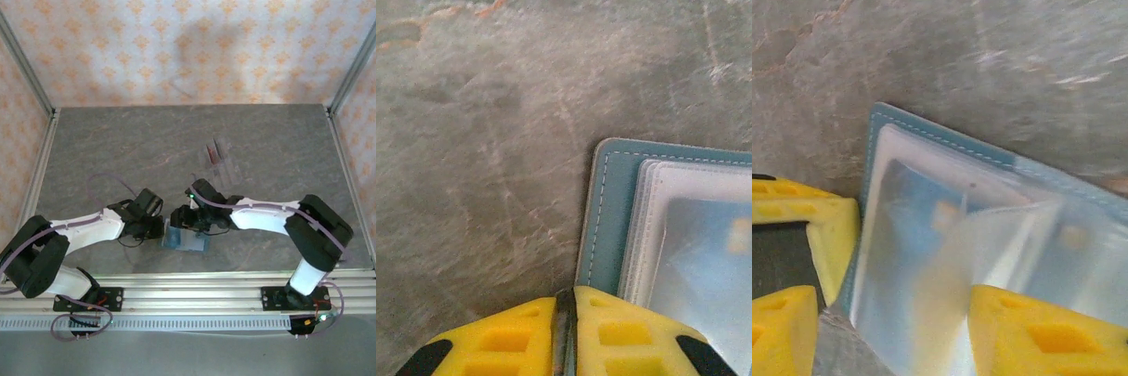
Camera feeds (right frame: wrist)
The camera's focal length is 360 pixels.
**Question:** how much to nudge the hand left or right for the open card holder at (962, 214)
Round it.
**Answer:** Just about 2 centimetres right.

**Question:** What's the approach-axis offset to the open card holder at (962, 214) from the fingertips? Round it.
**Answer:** 3 centimetres ahead.

